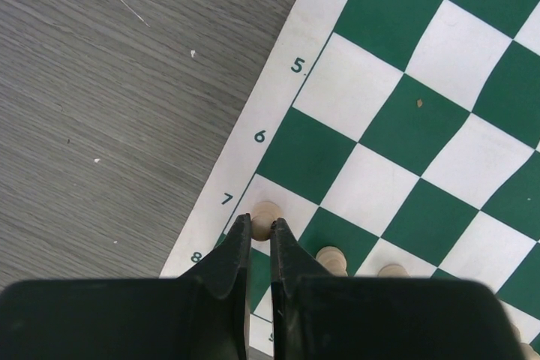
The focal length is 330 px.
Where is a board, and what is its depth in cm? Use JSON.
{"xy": [409, 138], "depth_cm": 15.6}
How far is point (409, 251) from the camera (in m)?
0.172
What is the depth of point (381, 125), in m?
0.155
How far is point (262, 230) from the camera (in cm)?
14.9
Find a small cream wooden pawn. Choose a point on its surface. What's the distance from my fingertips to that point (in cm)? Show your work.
Where the fingertips would meet: pixel (260, 223), depth ≈ 14.9 cm
Small cream wooden pawn: pixel (329, 256), depth ≈ 16.7 cm
Ahead = object depth - fingertip depth = 16.7 - 14.9 = 1.8 cm
Right of the fingertips ≈ 3.5 cm
Down from the fingertips ≈ 2.0 cm
Straight-line distance = √(ahead² + right² + down²) = √(1.8² + 3.5² + 2.0²) = 4.4 cm
